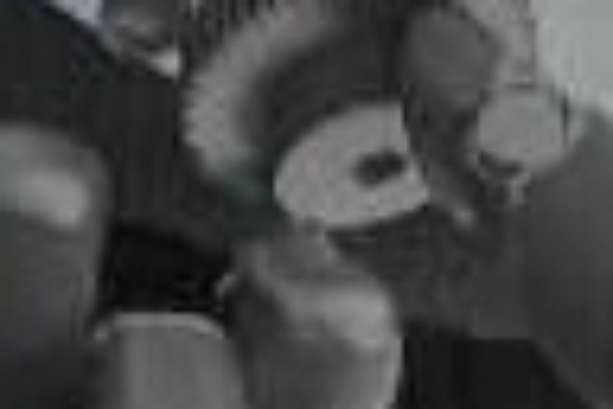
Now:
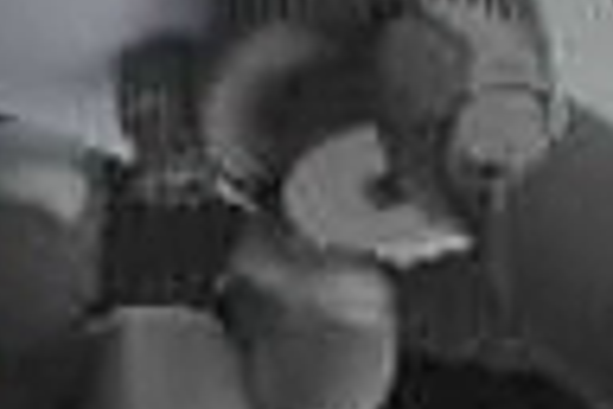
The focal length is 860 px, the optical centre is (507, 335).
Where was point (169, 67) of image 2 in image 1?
out of view
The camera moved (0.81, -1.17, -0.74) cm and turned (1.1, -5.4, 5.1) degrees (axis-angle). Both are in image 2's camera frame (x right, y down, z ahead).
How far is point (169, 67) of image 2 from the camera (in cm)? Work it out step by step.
Match in image 1: out of view, so can't triangulate
Depth by eye ≈ 14.1 cm
